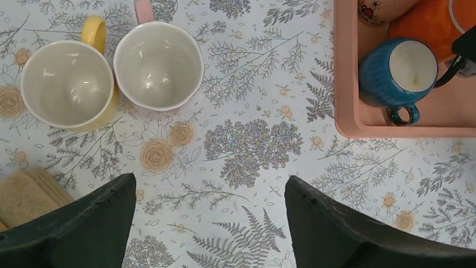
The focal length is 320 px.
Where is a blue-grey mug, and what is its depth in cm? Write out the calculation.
Pixel: (397, 74)
Edges: (361, 62), (428, 92)
Apparent size = √((428 - 361)² + (92 - 62)²) = 73 px
Actual size ≈ 8.3 cm
Distance from the camera = focal length × actual size / apparent size = 320 × 8.3 / 73 = 36.4 cm
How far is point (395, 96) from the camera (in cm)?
37.7
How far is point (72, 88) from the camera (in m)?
0.385
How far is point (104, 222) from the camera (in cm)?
10.7
